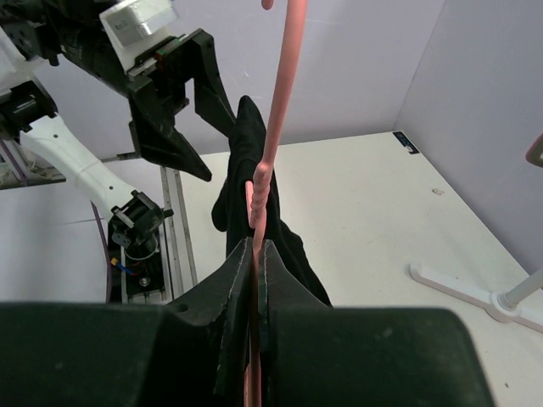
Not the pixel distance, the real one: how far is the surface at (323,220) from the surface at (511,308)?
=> Roughly 16.0 inches.
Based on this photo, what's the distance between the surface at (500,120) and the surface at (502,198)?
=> It comes to 7.1 inches.
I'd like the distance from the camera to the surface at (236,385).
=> I'd estimate 2.9 inches.
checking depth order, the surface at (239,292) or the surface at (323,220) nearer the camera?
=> The surface at (239,292) is closer to the camera.
